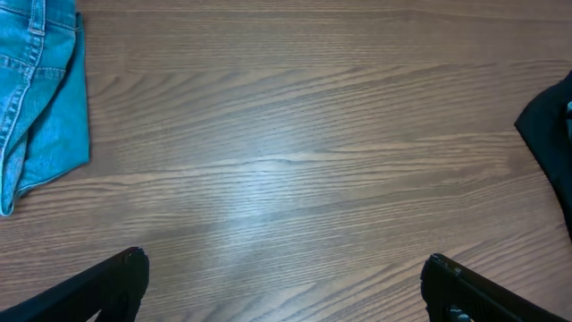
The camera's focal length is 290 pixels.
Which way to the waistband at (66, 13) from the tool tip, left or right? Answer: Left.
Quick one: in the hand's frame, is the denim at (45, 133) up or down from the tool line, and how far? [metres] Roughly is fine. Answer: Down 0.04 m.
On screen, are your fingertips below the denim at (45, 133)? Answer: Yes.
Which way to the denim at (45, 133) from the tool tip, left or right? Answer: Left.
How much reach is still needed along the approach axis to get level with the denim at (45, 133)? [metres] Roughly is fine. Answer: Approx. 0.22 m.
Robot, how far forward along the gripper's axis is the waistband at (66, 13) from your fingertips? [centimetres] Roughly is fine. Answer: Approx. 27 cm.
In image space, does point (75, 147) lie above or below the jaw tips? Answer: Above.
